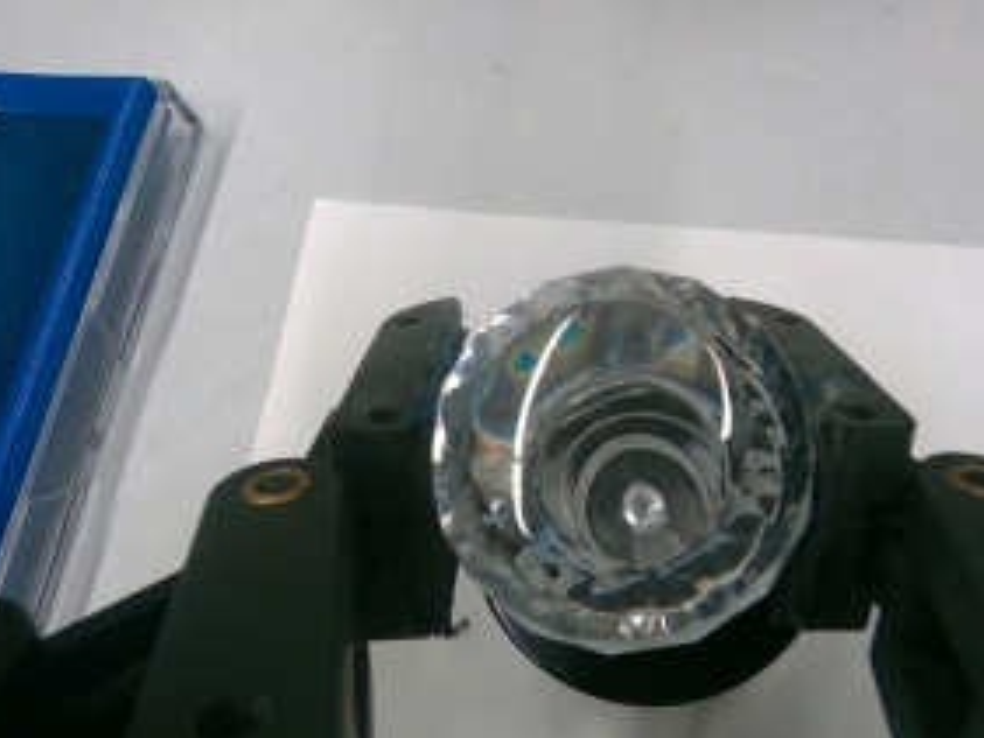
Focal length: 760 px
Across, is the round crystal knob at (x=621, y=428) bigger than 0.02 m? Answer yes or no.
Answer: yes
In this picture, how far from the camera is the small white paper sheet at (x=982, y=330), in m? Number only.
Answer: 0.128
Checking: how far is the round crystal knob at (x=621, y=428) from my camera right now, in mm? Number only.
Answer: 87
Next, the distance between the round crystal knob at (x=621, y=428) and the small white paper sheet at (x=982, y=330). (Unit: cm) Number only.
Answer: 7.8
